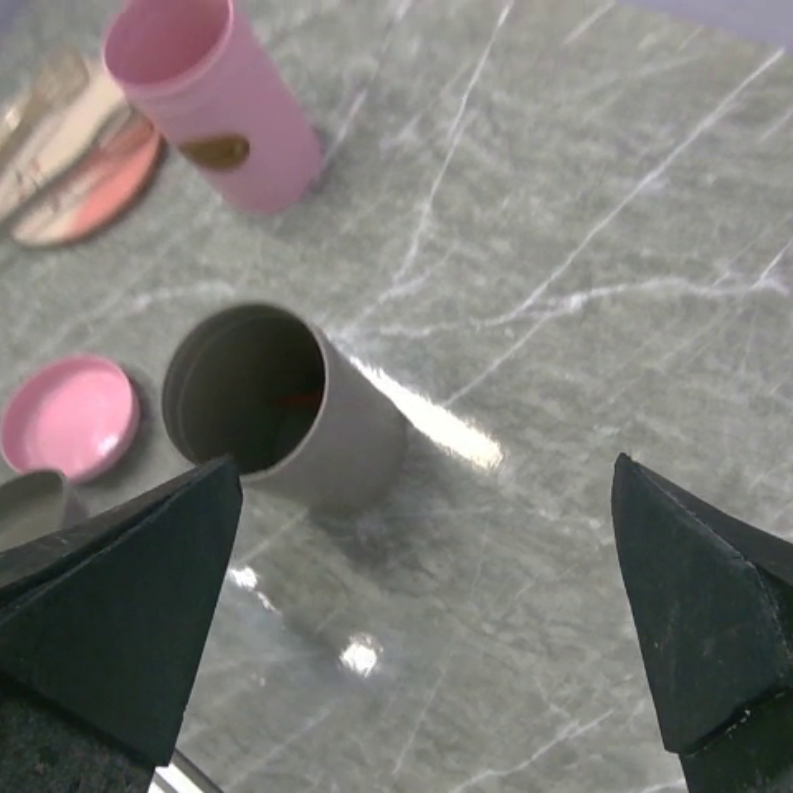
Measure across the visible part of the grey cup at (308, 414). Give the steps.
Real size ≈ 17.4 cm
Edge pixels: (171, 358), (404, 454)
Apparent size = sqrt((404 - 171)^2 + (454 - 358)^2) = 252 px
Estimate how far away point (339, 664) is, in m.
0.457
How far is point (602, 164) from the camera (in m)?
0.526
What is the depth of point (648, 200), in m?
0.509
